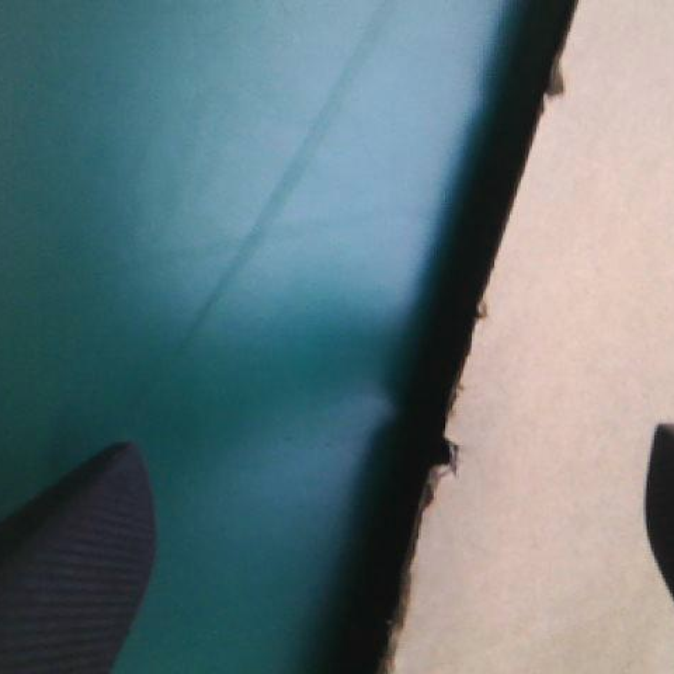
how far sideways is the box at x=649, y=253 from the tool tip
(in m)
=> right 0.068
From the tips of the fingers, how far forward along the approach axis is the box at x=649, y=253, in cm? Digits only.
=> 7.5
